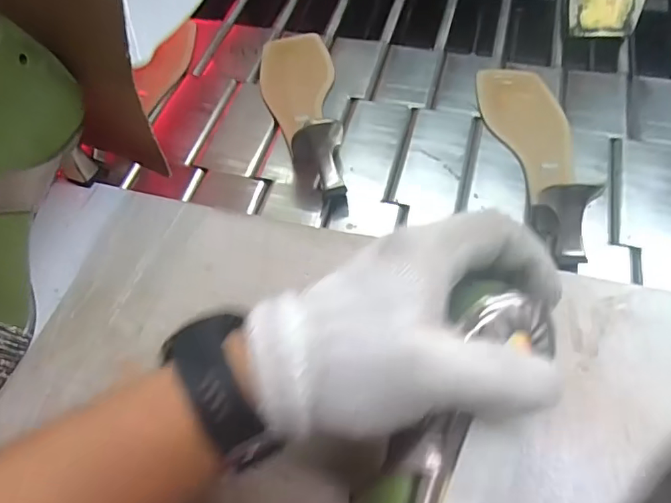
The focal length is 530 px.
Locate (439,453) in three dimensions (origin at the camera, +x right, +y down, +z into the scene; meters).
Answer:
(0.043, 0.083, 0.219)

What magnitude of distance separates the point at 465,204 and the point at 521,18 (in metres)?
0.658

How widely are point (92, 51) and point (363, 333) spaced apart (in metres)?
0.278

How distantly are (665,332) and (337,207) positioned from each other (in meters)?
0.265

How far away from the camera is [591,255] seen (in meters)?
0.442

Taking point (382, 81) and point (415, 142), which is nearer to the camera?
point (415, 142)

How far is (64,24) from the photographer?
343 mm

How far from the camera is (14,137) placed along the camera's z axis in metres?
0.317

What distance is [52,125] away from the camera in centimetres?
34.3

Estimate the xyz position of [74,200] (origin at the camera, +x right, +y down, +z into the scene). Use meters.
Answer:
(-0.208, -0.040, 0.419)

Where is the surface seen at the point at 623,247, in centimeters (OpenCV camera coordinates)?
(23.9, -0.4, 44.3)

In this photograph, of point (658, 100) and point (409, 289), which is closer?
point (409, 289)

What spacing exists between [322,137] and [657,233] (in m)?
0.293

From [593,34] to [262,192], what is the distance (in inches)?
16.03

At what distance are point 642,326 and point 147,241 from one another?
346mm

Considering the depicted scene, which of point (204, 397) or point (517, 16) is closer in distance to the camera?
point (204, 397)

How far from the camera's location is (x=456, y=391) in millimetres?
202

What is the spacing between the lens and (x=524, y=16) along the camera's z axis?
3.145 feet

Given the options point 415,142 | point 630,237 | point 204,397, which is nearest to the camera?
point 204,397

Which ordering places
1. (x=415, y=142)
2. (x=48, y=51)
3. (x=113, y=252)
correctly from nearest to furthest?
(x=48, y=51) → (x=113, y=252) → (x=415, y=142)

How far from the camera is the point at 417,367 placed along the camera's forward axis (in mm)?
201

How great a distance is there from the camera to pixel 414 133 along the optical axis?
0.521m

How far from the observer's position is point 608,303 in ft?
1.153
